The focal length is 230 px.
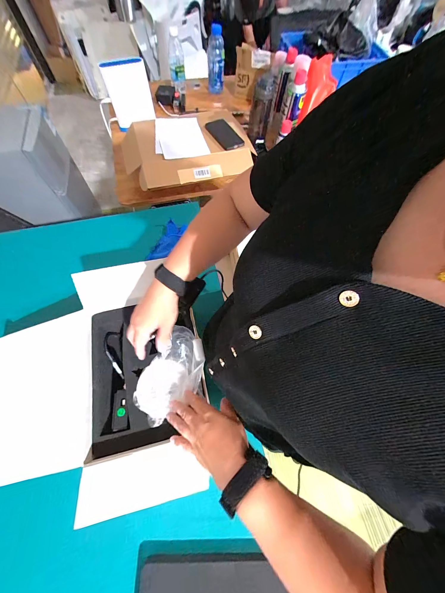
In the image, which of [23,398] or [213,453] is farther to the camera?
[23,398]

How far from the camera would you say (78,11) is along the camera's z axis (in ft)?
4.47

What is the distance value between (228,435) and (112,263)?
21.31 inches

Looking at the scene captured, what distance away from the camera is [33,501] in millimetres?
502

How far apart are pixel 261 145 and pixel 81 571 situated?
4.287 feet

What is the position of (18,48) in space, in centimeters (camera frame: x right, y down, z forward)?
(-126.6, -154.3, 143.5)

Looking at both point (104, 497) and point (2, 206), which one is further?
point (2, 206)

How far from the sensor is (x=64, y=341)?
472 millimetres

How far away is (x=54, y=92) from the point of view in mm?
1738

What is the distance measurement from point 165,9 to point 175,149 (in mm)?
1269

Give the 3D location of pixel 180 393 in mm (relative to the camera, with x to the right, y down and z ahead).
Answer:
(-75, 174, 413)

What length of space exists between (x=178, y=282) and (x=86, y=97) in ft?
7.59

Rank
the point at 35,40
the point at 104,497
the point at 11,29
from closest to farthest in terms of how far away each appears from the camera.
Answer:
the point at 104,497
the point at 11,29
the point at 35,40

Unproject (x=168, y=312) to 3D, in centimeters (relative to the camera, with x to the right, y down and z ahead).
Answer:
(-8.9, 2.6, 38.2)

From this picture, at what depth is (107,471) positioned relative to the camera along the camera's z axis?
0.35 m

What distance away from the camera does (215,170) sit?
77.8 centimetres

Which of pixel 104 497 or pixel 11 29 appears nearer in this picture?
pixel 104 497

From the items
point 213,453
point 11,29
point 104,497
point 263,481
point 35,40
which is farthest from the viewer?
point 35,40

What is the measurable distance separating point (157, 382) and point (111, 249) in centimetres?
42.1

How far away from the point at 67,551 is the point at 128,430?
0.32m

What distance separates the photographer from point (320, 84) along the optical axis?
79.8 centimetres

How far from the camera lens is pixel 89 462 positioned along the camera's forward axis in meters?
0.36

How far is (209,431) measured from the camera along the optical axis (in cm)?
30.8
